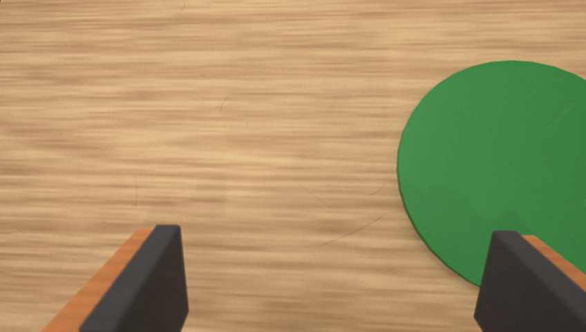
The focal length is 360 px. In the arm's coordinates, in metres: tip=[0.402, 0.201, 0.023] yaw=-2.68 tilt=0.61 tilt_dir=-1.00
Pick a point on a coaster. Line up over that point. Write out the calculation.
Coaster: at (497, 162)
Spot straight below the gripper: (328, 270)
Offset right in the image ≈ 0.065 m
Offset up in the image ≈ 0.041 m
Image right, in the arm's axes = (cos(yaw), sin(yaw)) = (cos(-2.68), sin(-2.68)) = (-0.895, -0.445)
Image up, in the arm's axes = (-sin(yaw), cos(yaw)) = (0.445, -0.895)
Move = offset right · image right + offset up · image up = 0.065 · (-0.895, -0.445) + 0.041 · (0.445, -0.895) = (-0.040, -0.066) m
Target = tip + move = (0.402, 0.201) + (-0.040, -0.066) = (0.362, 0.135) m
Length of the move = √((-0.040)² + (-0.066)²) = 0.077 m
Lined up already (within 0.02 m)? 0.077 ≥ 0.02, so no
